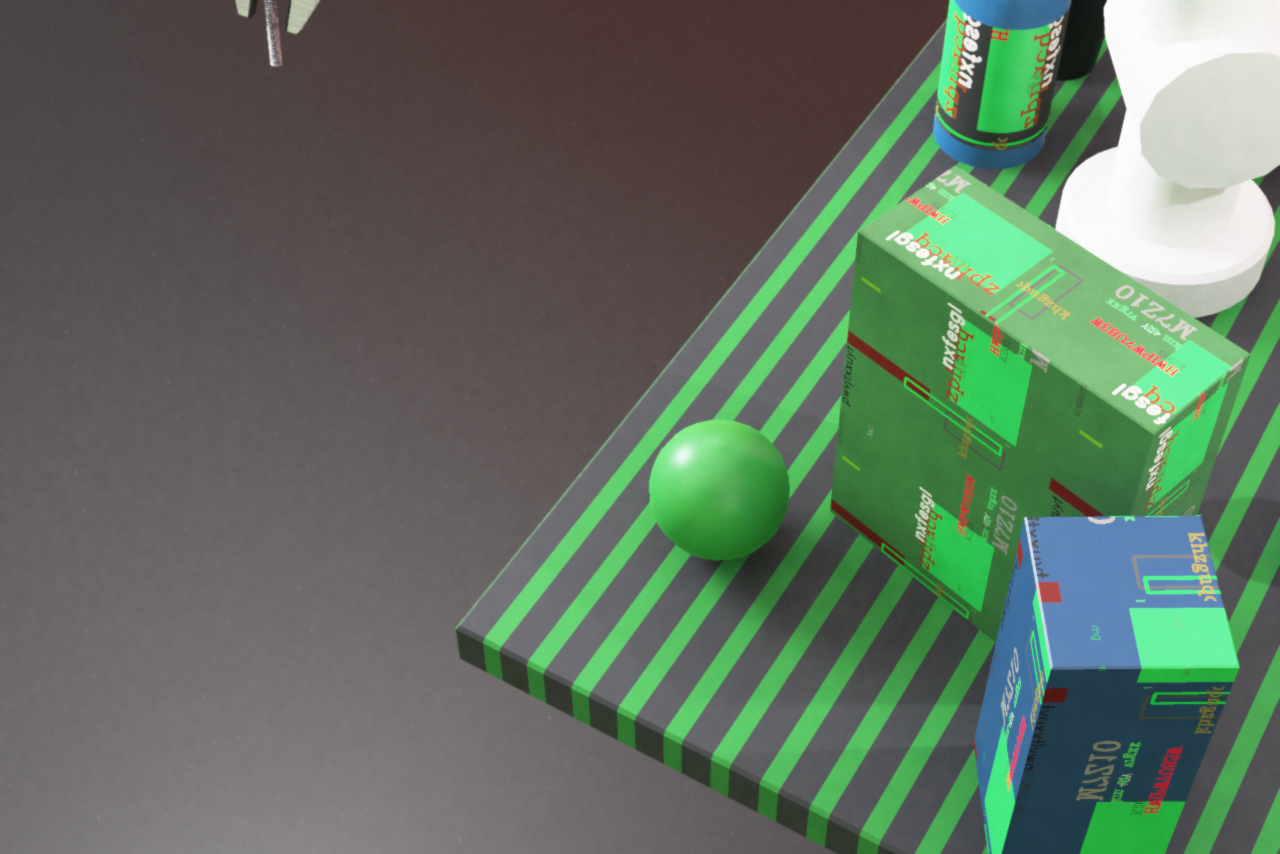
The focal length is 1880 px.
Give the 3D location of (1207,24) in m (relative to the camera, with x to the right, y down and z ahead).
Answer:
(0.282, -0.200, 0.938)

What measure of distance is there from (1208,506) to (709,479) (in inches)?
10.63

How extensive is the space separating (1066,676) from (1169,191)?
405mm

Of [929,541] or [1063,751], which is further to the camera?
[929,541]

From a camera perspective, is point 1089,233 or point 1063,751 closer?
point 1063,751

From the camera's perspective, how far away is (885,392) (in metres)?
0.879

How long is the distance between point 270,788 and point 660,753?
1.105m

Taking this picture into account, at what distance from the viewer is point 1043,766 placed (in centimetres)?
76.0

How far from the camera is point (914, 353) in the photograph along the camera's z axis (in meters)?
0.844

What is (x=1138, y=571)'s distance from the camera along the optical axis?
0.736 m

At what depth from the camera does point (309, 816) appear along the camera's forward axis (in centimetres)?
189.8

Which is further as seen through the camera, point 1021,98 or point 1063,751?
point 1021,98

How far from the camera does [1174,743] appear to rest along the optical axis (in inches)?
29.40

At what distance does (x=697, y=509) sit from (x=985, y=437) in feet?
0.491

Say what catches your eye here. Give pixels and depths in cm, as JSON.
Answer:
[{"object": "bolt", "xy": [273, 32], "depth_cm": 96.6}]

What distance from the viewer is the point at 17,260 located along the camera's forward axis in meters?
2.437

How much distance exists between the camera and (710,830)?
1882 mm

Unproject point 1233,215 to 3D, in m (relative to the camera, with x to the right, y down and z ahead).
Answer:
(0.337, -0.120, 1.069)
